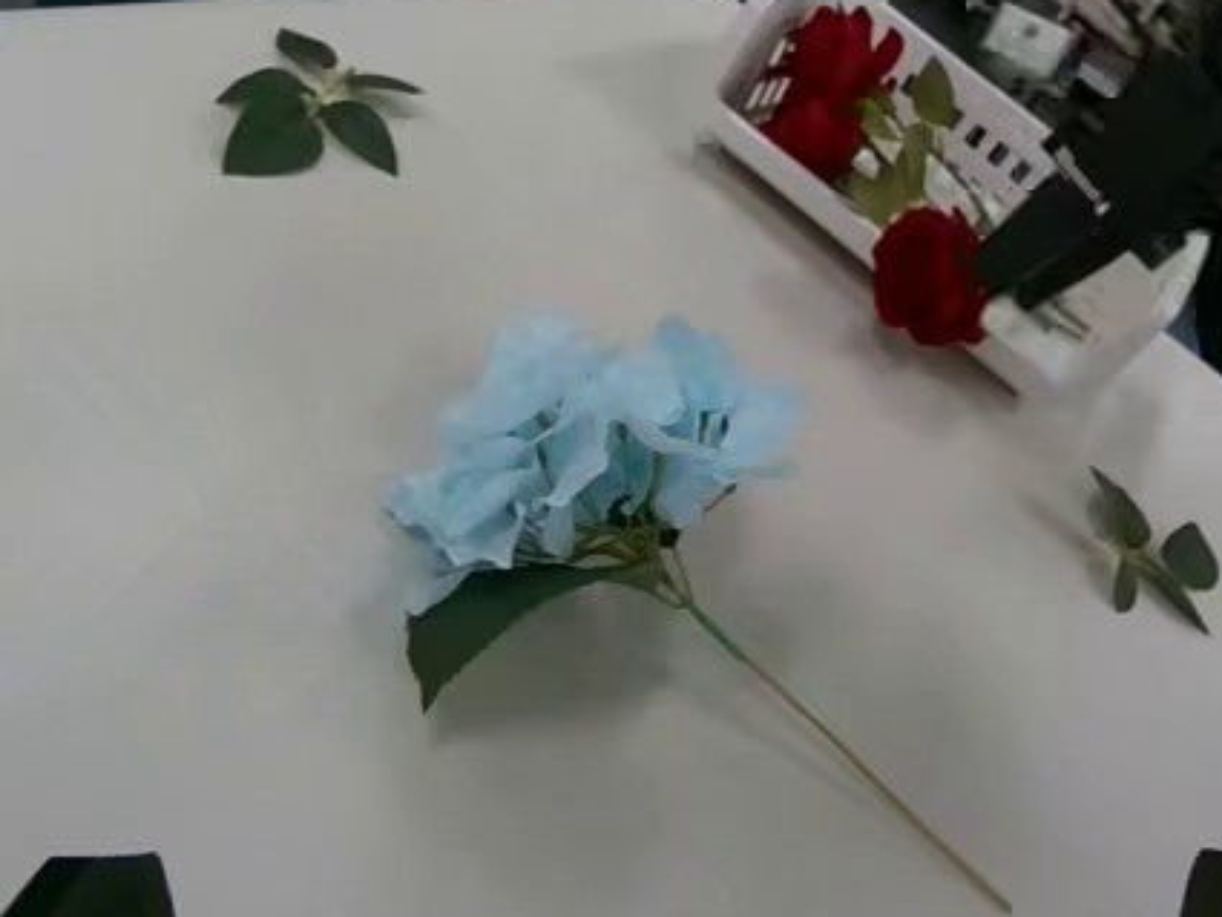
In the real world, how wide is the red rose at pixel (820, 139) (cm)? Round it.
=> 5
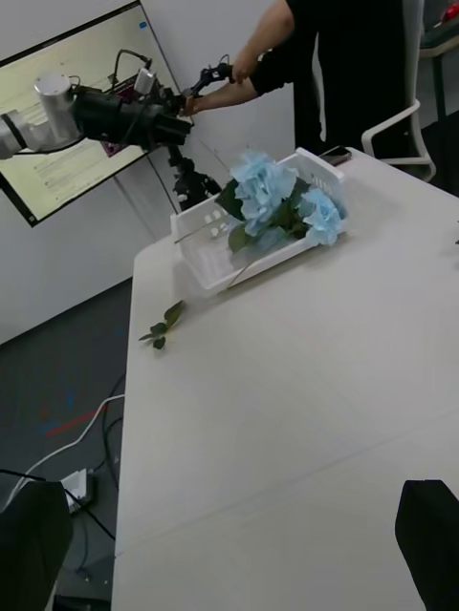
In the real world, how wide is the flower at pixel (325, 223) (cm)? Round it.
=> 7
